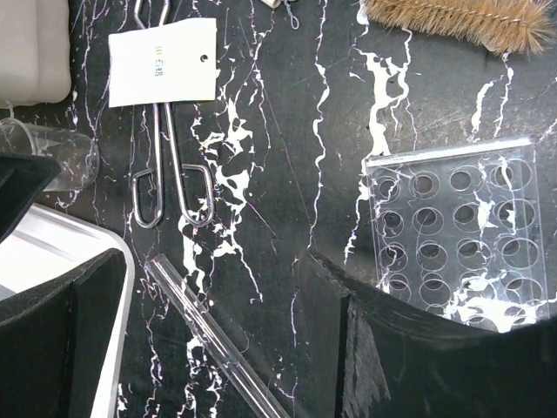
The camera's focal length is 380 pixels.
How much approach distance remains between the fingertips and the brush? Roughly 4.2 in
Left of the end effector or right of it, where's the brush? Right
